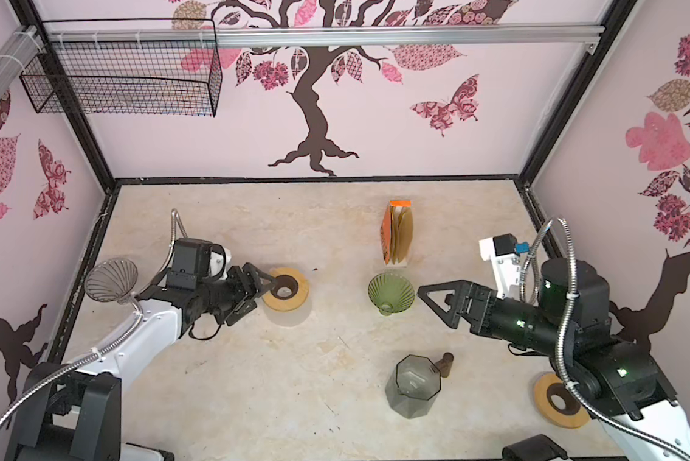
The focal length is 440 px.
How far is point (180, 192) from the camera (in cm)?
120.8
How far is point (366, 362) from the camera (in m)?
0.912
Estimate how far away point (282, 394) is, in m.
0.866
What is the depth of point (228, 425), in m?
0.829
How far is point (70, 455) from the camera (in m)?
0.424
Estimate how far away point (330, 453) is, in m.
0.799
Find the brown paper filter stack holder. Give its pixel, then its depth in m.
(396, 228), 1.032 m
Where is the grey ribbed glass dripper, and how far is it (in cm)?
(108, 281), 96.8 cm
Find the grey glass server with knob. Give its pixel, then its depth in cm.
(414, 386), 91.7 cm
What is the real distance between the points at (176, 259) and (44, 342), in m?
0.485
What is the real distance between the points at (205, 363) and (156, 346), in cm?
34.8
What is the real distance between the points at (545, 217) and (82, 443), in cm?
120.8
